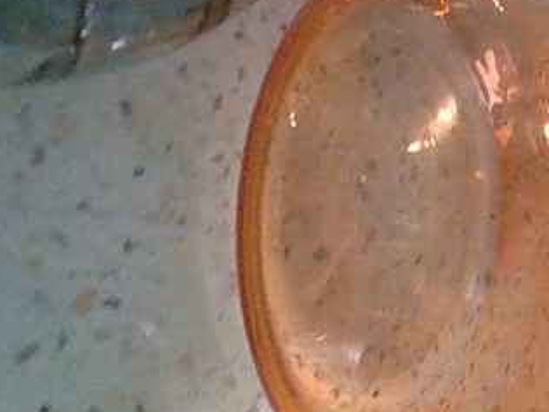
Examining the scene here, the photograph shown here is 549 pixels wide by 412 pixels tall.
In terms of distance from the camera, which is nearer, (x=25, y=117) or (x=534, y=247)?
(x=25, y=117)

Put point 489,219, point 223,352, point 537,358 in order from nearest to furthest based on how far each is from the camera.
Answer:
point 223,352
point 489,219
point 537,358

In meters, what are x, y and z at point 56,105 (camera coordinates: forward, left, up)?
(0.087, 0.027, 0.012)

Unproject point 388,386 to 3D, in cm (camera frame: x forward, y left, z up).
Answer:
(13.8, -2.4, -3.8)

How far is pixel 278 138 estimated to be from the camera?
4.47 inches

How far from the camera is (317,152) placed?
12.0cm

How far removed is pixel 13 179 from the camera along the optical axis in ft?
0.276

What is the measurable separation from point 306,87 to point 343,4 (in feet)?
0.059

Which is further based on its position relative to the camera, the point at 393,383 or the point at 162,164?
the point at 393,383

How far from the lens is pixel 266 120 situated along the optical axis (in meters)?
0.112

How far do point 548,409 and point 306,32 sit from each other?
139mm

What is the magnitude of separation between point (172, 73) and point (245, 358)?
0.151ft

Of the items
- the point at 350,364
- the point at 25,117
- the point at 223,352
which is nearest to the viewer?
the point at 25,117

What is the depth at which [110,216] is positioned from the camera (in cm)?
9.3

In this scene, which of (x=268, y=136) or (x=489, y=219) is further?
(x=489, y=219)

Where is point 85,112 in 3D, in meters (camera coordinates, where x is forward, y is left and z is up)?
(0.090, 0.024, 0.012)

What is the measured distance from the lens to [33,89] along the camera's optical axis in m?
0.086

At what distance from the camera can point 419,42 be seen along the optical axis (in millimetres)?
140

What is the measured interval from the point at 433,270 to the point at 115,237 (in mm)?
79

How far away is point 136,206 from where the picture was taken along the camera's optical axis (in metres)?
0.096

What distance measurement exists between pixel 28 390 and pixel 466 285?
0.105 metres

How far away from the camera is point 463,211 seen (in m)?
0.155
